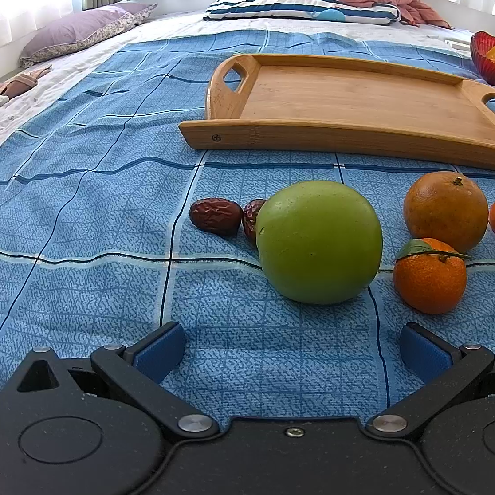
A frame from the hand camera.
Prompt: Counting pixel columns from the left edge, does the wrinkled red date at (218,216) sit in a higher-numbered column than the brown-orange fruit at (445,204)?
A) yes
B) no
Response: B

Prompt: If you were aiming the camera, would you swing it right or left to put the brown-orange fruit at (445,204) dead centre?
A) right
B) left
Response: A

